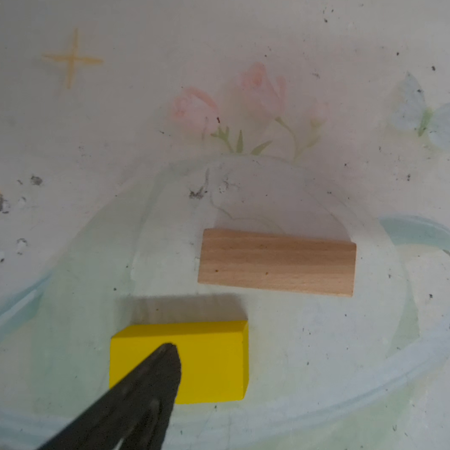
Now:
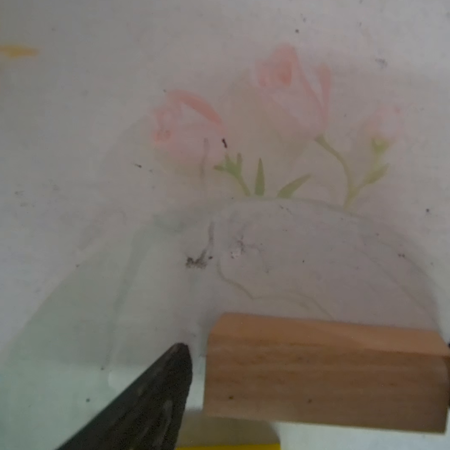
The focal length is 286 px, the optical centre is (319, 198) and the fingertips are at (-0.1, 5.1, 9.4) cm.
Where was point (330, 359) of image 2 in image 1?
[280, 246]
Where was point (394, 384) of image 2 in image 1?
[319, 262]
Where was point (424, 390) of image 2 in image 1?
[338, 266]
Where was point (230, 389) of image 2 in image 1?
[216, 265]
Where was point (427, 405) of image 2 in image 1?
[340, 276]
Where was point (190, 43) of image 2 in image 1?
[200, 59]
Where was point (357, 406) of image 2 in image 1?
[297, 276]
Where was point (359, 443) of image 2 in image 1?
[303, 319]
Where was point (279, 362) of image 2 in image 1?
[248, 247]
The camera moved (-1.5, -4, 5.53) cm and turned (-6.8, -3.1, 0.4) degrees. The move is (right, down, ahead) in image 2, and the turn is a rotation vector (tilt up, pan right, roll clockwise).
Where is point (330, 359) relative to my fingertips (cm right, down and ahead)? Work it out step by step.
In image 1: (280, 246)
Lens distortion: small
Corrected for the turn = (280, 246) rotated by (6.8, 3.1, -0.4) degrees = (296, 212)
Shift in y = 212 - 359 = -147 px
Pixels from centre = 212 - 198 = 14 px
Depth = (focal length * move down - pixels from centre * move ahead) / shift = (286 * (-4) - 14 * 5.53) / (-147) = (-1144 - 77.42) / (-147) = -1221.42 / (-147) = 8.3 cm
Right of the camera: about 0.3 cm
Down from the camera: about 4.4 cm
Offset = (right, down, depth) - fingertips = (0.3, 4.4, 8.3) - (-0.1, 5.1, 9.4) = (0.4, -0.7, -1.1) cm
Between the fingers? maybe
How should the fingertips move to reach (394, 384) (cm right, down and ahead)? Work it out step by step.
In image 1: (319, 262)
Lens distortion: small
Corrected for the turn = (319, 262) rotated by (6.8, 3.1, -0.4) degrees = (335, 227)
Shift in y = 227 - 384 = -157 px
Pixels from centre = 227 - 198 = 29 px
Depth = (focal length * move down - pixels from centre * move ahead) / shift = (286 * (-4) - 29 * 5.53) / (-157) = (-1144 - 160.37) / (-157) = -1304.37 / (-157) = 8.3 cm
Right of the camera: about 2.2 cm
Down from the camera: about 5.0 cm
Offset = (right, down, depth) - fingertips = (2.2, 5.0, 8.3) - (-0.1, 5.1, 9.4) = (2.3, -0.1, -1.1) cm
Between the fingers? maybe
